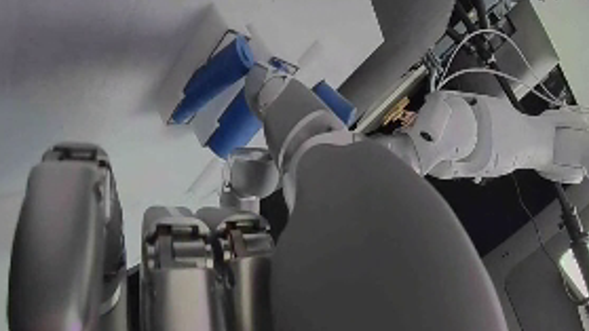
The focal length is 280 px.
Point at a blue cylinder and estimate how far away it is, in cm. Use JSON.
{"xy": [229, 64], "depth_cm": 11.9}
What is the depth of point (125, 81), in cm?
11.2
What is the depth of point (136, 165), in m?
0.170
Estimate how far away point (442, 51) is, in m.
1.350
